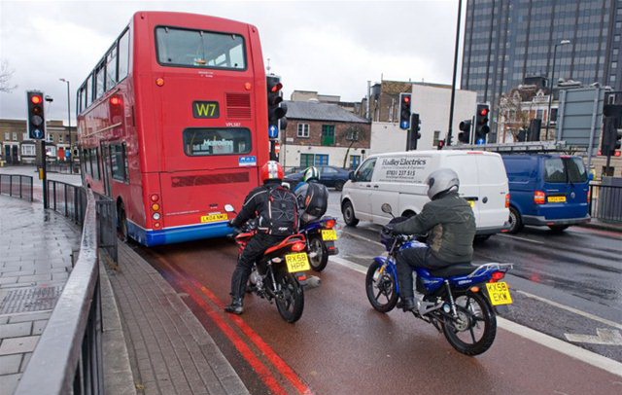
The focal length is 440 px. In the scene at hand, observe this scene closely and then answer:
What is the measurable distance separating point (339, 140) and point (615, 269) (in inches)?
1487

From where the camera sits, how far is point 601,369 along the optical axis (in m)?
4.06

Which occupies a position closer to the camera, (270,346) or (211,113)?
(270,346)

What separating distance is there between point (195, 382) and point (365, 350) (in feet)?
5.66

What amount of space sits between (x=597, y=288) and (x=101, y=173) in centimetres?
1134

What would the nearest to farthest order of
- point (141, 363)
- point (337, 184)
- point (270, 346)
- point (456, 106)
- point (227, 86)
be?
point (141, 363) → point (270, 346) → point (227, 86) → point (337, 184) → point (456, 106)

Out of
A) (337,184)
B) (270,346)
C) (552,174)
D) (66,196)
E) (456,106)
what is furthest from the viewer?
(456,106)

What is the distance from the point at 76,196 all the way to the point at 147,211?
14.4ft

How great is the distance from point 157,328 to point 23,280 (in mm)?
3282

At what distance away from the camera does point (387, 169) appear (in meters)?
10.6

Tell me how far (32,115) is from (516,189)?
13994 mm

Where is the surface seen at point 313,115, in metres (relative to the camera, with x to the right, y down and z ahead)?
(0.25, -8.38, 44.66)

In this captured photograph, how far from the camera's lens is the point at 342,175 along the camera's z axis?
94.4ft

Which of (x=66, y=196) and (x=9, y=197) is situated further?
(x=9, y=197)

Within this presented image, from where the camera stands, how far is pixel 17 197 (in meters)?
20.0

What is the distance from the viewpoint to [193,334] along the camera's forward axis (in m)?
4.43

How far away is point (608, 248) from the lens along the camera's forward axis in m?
10.4

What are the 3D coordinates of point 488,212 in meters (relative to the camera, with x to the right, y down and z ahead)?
(3.71, 0.32, 9.16)

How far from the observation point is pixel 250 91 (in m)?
8.80

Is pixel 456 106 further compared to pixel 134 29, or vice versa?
pixel 456 106

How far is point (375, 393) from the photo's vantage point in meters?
3.60

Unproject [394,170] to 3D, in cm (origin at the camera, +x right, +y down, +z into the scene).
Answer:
(195, -63, 1029)

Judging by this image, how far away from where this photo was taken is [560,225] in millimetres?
11461
